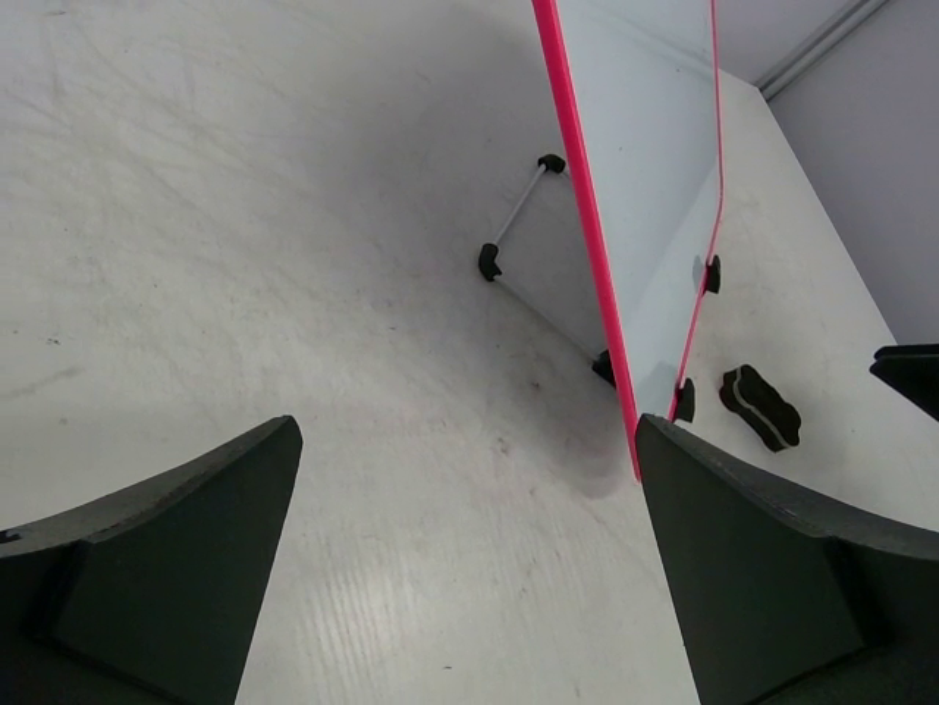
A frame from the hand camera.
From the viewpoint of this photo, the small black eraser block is 0.440 m away.
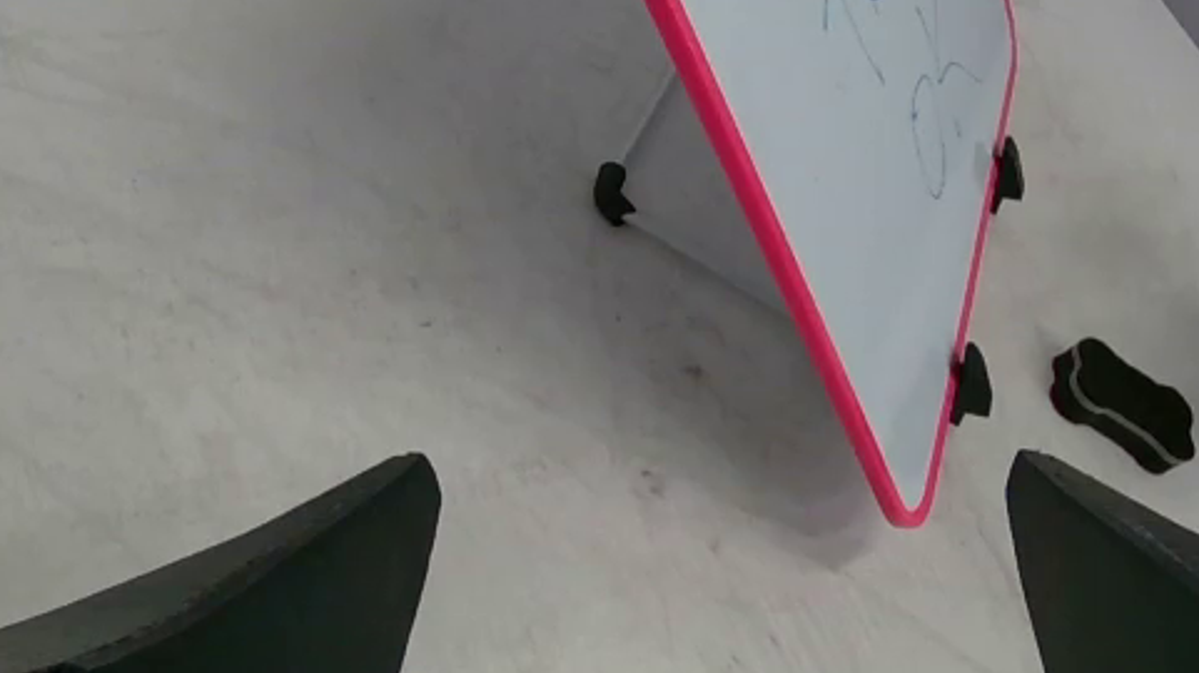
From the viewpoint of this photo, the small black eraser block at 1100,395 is 0.440 m away.
